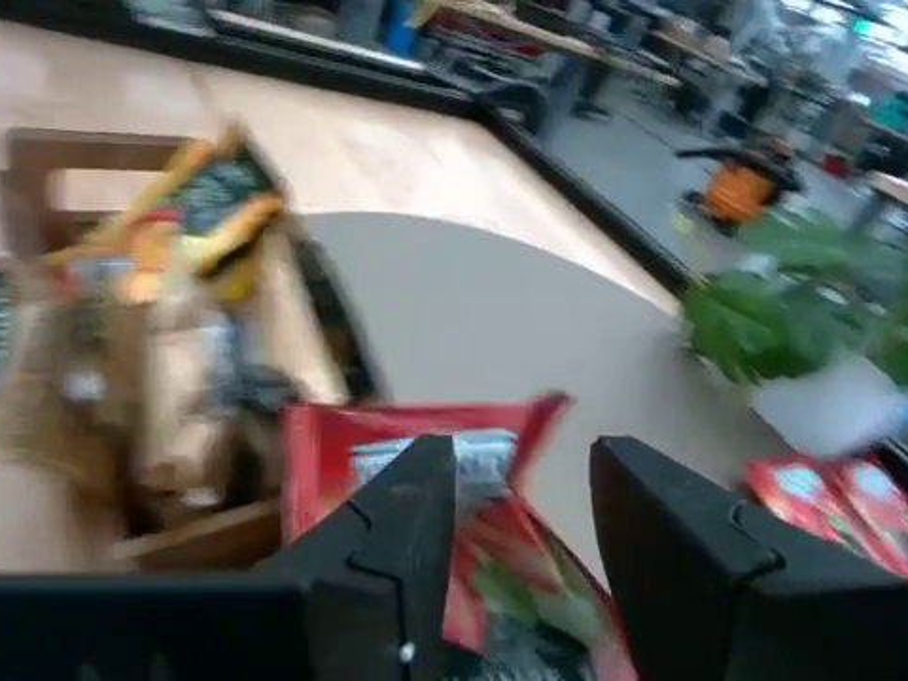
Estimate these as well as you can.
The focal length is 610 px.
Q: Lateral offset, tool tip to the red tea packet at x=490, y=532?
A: 0.5cm to the left
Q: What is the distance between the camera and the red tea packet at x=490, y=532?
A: 12.3cm
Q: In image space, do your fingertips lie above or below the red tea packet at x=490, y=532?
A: above
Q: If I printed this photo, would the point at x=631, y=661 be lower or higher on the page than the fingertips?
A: lower
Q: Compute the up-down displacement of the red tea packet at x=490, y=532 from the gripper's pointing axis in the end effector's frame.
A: 2.3cm down
